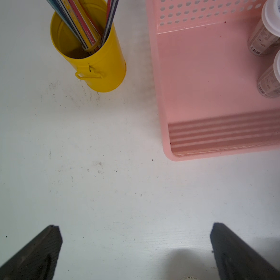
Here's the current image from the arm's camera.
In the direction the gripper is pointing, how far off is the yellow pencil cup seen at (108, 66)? That'd be 0.22 metres.
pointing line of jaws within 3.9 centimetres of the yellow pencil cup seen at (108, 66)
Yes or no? no
